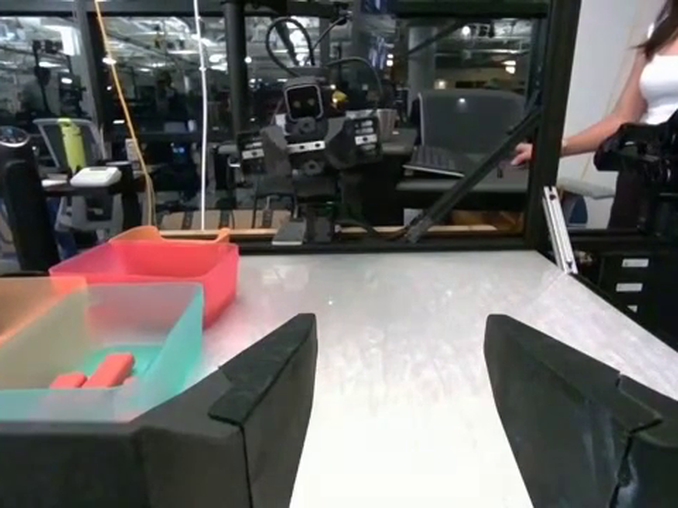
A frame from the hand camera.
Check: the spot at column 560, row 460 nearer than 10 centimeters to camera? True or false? true
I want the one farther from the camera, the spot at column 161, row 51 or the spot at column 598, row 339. spot at column 161, row 51
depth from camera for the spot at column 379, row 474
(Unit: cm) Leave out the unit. 31
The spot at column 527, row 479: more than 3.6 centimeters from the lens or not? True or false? true
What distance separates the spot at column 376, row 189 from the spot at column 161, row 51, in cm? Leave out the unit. 299
